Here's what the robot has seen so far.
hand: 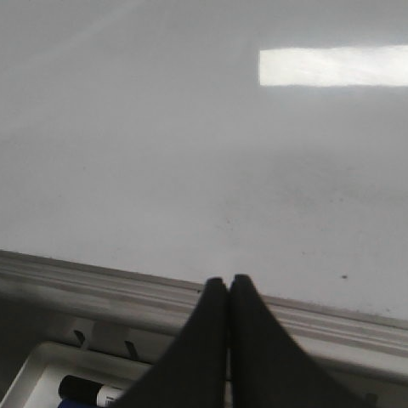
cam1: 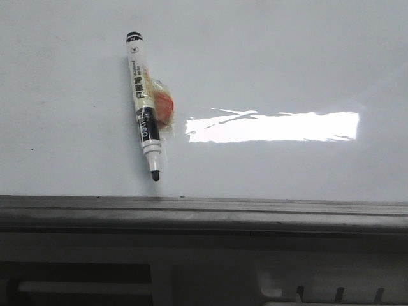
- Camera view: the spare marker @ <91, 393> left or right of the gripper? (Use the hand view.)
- left
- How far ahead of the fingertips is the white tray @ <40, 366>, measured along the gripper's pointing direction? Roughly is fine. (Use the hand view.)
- 146 mm
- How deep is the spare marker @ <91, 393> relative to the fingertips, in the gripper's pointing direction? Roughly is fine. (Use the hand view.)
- 125 mm
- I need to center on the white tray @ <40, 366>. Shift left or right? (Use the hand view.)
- left
